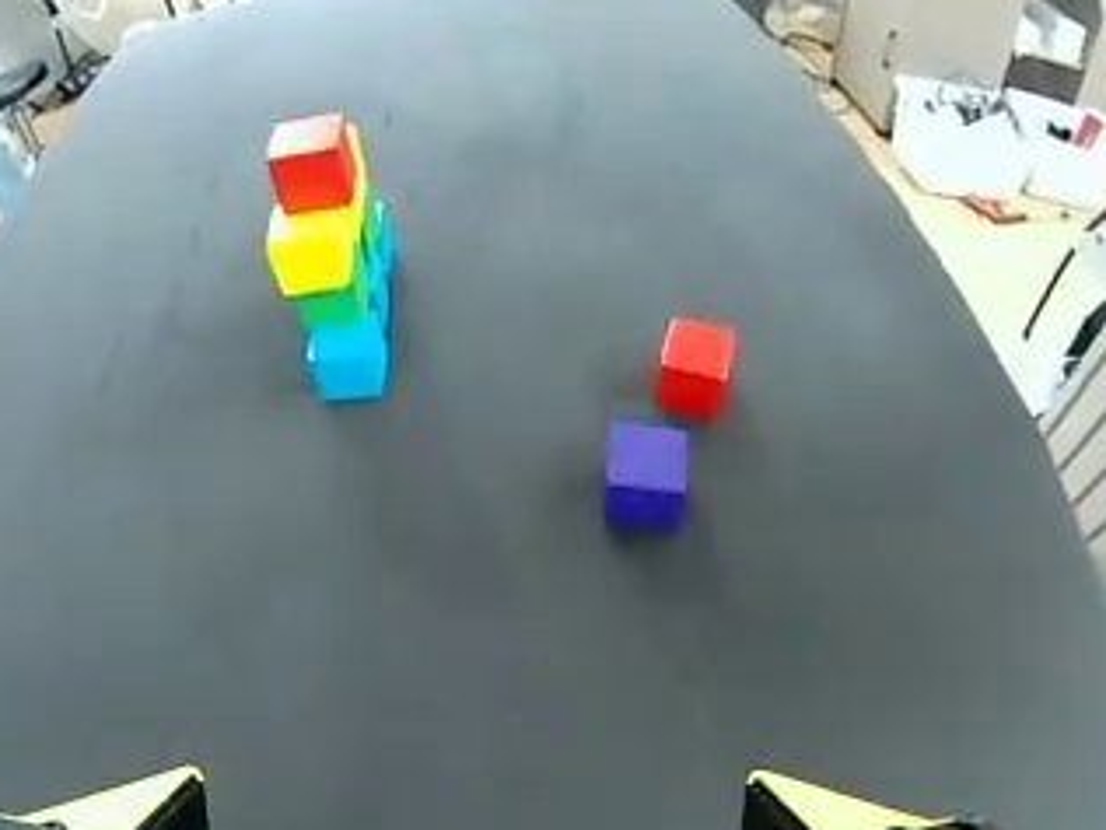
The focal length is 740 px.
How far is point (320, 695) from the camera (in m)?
0.272
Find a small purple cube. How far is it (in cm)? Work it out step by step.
Position in the image: (642, 446)
Opposite edges: (647, 425), (647, 527)
Apparent span = 527 - 425 = 102 px
True span ~ 4.0 cm
Distance = focal length * true span / apparent span = 740 * 4.0 / 102 = 29.0 cm
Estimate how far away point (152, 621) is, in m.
0.295
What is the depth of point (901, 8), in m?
1.388
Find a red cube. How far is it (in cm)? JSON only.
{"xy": [698, 348], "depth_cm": 30.4}
